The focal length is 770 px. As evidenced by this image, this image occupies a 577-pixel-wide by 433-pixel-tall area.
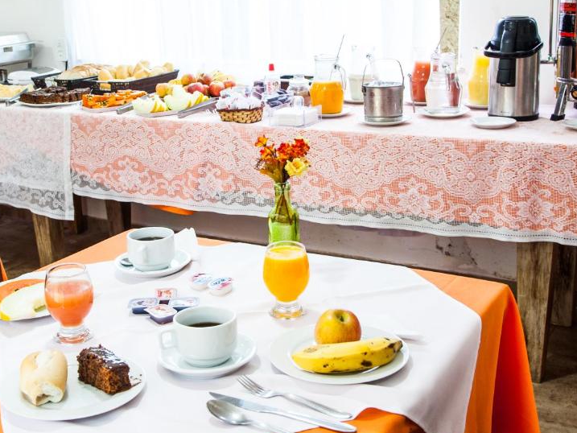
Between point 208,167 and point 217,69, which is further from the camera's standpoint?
point 217,69

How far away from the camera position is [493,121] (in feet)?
7.79

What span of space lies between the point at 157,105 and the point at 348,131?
794 millimetres

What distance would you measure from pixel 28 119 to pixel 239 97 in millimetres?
907

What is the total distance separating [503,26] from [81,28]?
7.28 feet

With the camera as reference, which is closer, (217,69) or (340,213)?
(340,213)

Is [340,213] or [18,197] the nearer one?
[340,213]

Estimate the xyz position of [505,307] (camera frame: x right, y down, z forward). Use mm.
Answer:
(347, 146, 1257)

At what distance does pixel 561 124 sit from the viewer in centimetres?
235

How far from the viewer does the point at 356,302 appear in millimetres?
1205

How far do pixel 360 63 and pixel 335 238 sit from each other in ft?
2.32

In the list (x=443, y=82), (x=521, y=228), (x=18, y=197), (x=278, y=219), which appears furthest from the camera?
(x=18, y=197)

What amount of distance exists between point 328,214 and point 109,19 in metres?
1.81

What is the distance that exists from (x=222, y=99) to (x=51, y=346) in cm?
173

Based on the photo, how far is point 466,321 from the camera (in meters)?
1.12

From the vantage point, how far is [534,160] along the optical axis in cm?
215

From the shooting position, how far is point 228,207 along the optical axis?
2.68 m

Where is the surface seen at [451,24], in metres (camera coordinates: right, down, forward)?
(0.60, -0.71, 2.86)

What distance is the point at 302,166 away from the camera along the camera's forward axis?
1.25 m

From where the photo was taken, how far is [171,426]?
34.4 inches

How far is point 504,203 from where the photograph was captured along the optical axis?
2.22 m

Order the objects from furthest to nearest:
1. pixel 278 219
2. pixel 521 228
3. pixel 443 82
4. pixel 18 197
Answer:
pixel 18 197
pixel 443 82
pixel 521 228
pixel 278 219

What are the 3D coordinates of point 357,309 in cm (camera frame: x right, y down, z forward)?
(10, 14, 118)
